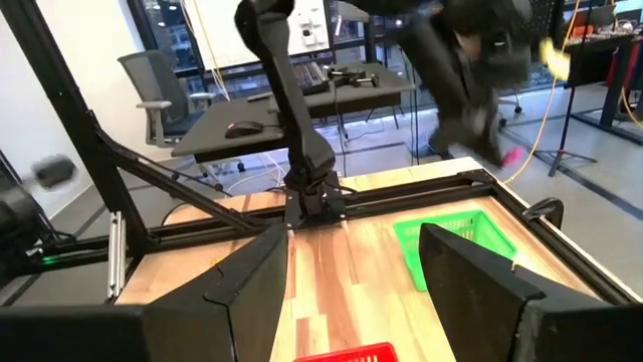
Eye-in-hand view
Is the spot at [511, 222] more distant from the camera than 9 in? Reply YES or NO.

YES

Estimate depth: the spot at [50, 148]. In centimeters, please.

Roughly 272.5 cm.

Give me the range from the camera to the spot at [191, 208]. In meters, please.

0.788 m, roughly.

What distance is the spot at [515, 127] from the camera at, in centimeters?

Depth: 294.8 cm.

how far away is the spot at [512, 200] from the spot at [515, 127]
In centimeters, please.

275.2 cm or so.

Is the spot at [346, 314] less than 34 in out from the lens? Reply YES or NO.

YES

